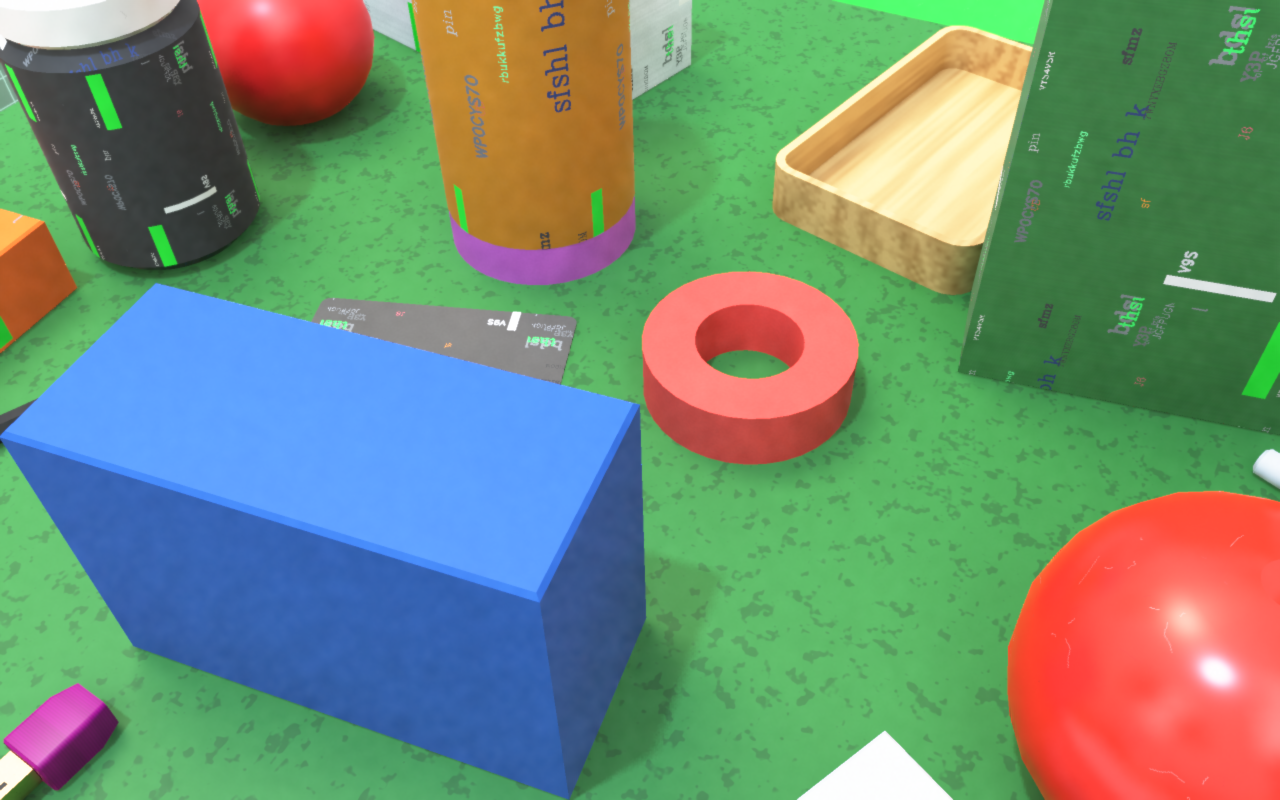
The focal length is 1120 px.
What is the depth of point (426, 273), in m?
0.381
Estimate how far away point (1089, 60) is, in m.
0.263
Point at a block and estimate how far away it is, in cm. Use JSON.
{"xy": [354, 525], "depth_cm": 20.5}
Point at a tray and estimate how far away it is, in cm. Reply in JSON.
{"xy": [911, 160], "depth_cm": 41.7}
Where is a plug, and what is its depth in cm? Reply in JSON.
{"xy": [55, 742], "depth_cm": 25.0}
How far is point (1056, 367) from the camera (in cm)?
32.9
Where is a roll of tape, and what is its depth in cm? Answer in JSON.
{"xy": [741, 405], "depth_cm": 30.9}
